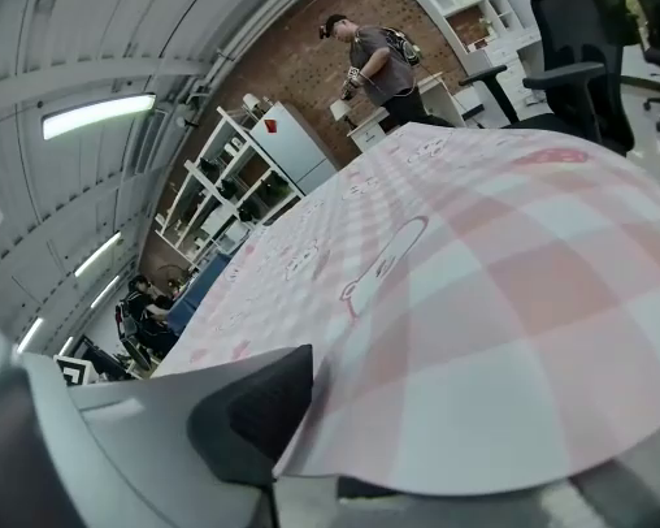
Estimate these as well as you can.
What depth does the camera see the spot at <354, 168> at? Approx. 0.53m.
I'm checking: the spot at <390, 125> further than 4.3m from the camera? No.
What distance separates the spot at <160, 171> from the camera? Approx. 2.80m.
